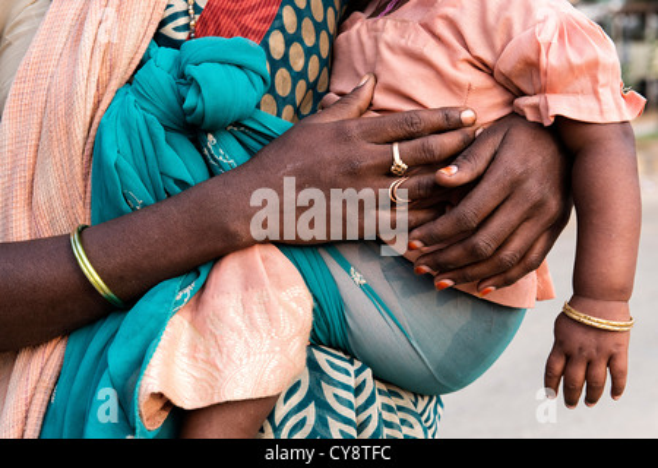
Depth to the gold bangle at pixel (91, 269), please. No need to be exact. 80 cm
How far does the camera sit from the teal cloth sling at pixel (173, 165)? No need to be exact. 82 cm
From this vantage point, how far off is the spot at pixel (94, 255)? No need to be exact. 80 cm
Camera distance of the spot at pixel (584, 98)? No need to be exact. 81 cm
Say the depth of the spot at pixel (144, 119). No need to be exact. 81 cm
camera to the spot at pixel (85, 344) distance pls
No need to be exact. 82 cm
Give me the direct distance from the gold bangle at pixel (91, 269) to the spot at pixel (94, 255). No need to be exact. 1 cm
